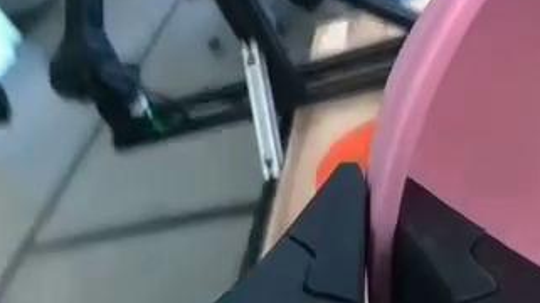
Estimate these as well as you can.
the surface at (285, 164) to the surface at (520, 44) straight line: 518 millimetres
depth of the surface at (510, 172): 116 millimetres
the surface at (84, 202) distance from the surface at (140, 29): 1399 millimetres
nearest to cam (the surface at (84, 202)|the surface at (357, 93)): the surface at (357, 93)
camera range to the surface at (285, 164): 621 millimetres
